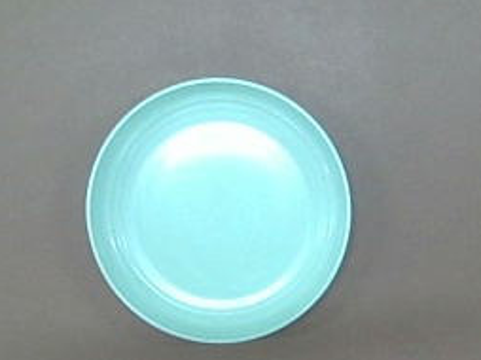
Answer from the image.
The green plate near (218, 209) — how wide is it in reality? 198 mm
